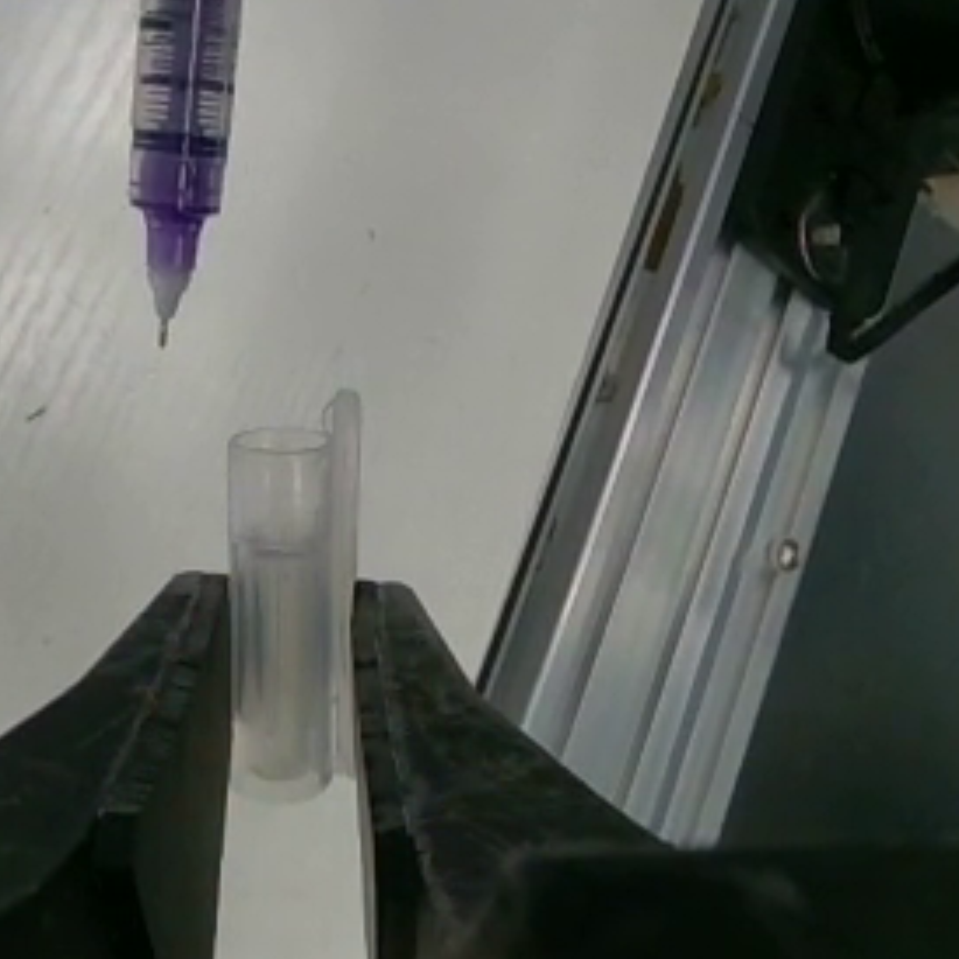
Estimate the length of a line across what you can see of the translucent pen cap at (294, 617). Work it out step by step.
True size: about 4.1 cm
Endpoints: (294, 428), (294, 796)
Apparent size = 796 - 428 = 368 px
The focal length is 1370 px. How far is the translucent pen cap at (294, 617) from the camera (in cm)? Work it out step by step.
Depth = focal length * true size / apparent size = 1370 * 4.1 / 368 = 15.3 cm
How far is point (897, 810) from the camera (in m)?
0.470
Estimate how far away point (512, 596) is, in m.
0.375
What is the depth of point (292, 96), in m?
0.331
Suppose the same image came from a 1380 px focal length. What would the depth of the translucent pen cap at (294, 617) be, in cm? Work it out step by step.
Depth = focal length * true size / apparent size = 1380 * 4.1 / 368 = 15.4 cm
